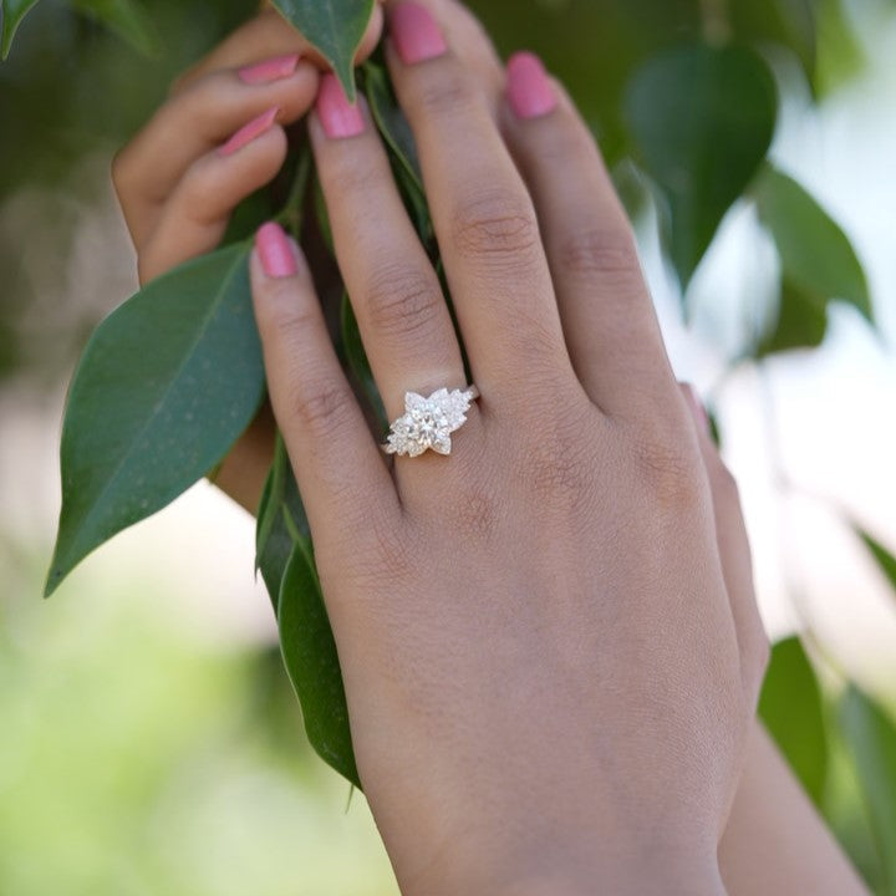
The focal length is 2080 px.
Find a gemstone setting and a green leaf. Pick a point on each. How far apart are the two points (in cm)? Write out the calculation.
Gemstone setting: pixel (429, 422), depth: about 37.7 cm
Green leaf: pixel (156, 400), depth: about 38.2 cm
Offset across the image: about 5.1 cm
Depth offset = 38.2 - 37.7 = 0.5 cm
Straight-line distance = sqrt(offset across the image^2 + depth offset^2) = sqrt(5.1^2 + 0.5^2) = 5.1 cm
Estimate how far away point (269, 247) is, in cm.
39.8
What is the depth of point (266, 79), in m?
0.40
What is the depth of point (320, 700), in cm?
37.9
